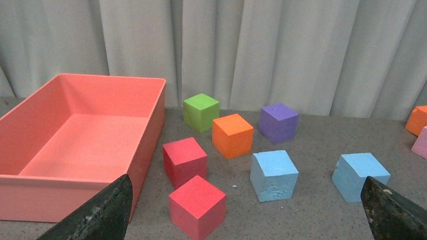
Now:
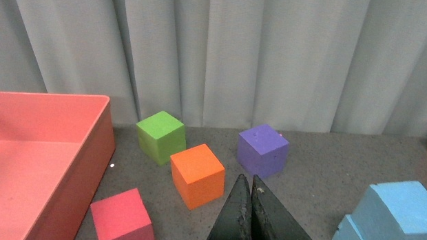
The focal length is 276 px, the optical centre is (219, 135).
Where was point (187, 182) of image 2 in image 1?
[228, 134]
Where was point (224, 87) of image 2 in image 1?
[248, 76]
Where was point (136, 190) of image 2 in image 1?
[192, 138]
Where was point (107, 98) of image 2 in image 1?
[164, 80]
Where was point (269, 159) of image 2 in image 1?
[284, 126]
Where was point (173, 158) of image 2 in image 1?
[215, 121]
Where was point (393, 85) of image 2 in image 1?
[376, 75]
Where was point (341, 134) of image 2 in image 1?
[337, 116]
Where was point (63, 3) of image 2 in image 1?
[135, 11]
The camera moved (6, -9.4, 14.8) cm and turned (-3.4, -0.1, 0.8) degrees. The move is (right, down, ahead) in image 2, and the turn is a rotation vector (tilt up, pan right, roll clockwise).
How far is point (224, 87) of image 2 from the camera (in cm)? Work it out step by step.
In image 1: (248, 76)
Lens distortion: small
Without the rotation = (248, 76) rotated by (3.4, 0.1, -0.8) degrees = (248, 58)
Shift in y = 58 − 87 = -29 px
Pixels from centre = 58 − 135 = -77 px
Depth = (focal length × move down − pixels from centre × move ahead) ÷ shift = (276 × (-9.4) − (-77) × 14.8) ÷ (-29) = (-2594.4 − (-1139.6)) ÷ (-29) = -1454.8 ÷ (-29) = 50.2 cm
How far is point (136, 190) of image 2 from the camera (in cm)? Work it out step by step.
In image 1: (192, 138)
Lens distortion: small
Without the rotation = (192, 138) rotated by (3.4, 0.1, -0.8) degrees = (192, 122)
Shift in y = 122 − 190 = -68 px
Pixels from centre = 122 − 135 = -13 px
Depth = (focal length × move down − pixels from centre × move ahead) ÷ shift = (276 × (-9.4) − (-13) × 14.8) ÷ (-68) = (-2594.4 − (-192.4)) ÷ (-68) = -2402 ÷ (-68) = 35.3 cm
